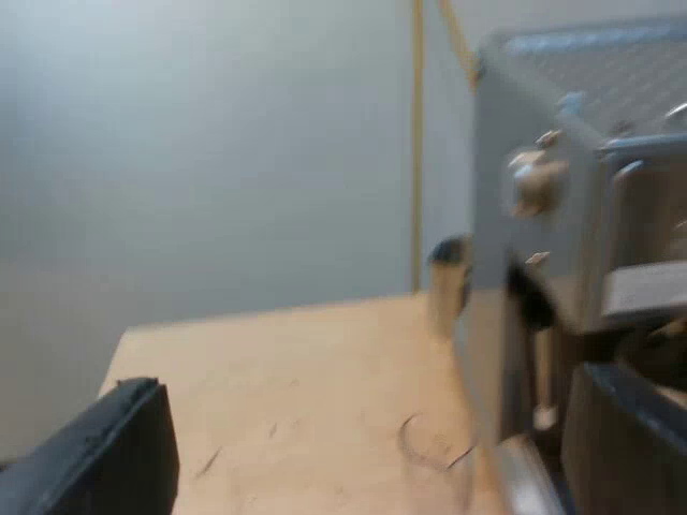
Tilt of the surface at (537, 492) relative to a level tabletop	12 deg
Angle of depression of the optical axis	30 deg
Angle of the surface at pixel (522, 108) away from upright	2 deg
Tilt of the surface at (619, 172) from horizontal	89 deg
